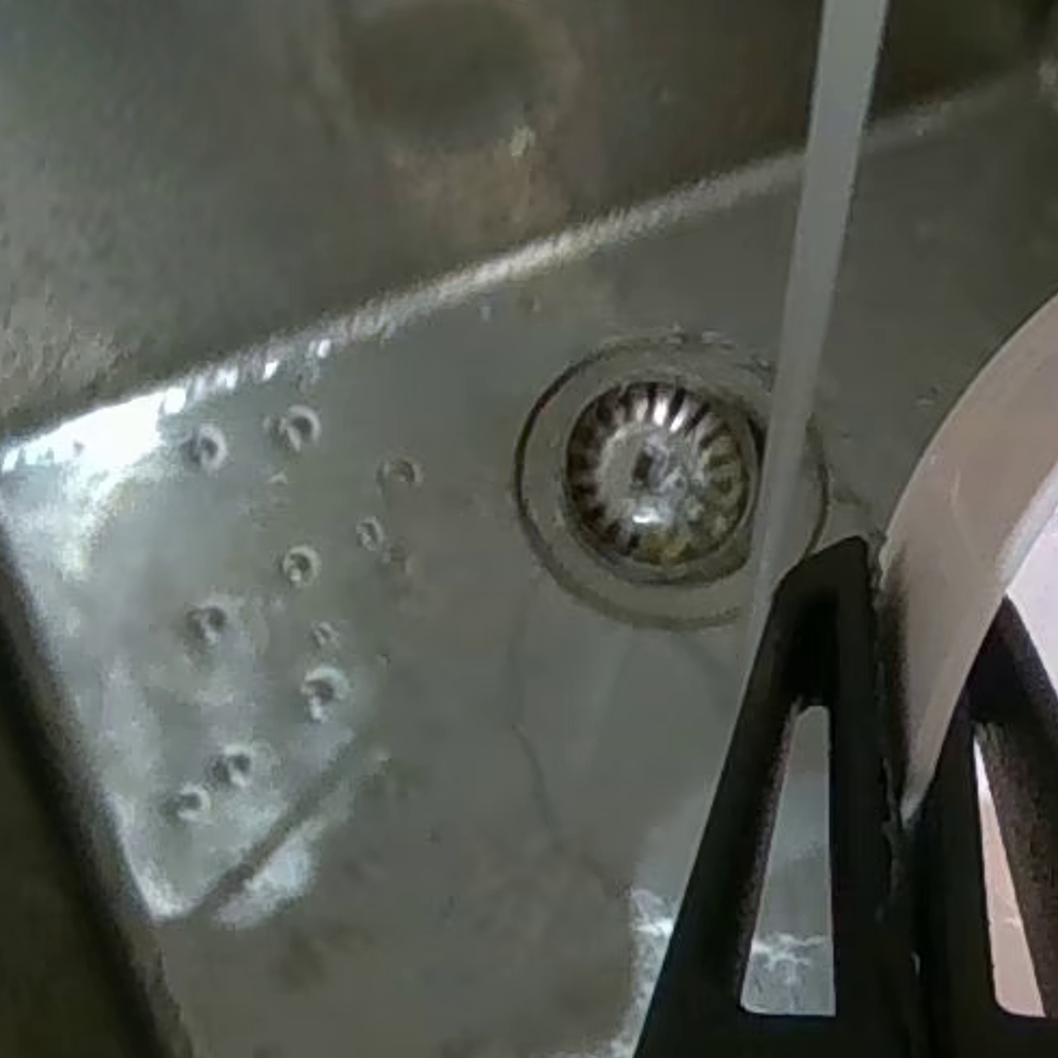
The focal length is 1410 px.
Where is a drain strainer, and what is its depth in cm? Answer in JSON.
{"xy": [644, 428], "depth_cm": 54.6}
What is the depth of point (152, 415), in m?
0.519
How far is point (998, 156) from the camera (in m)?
0.598
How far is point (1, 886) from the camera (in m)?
0.391
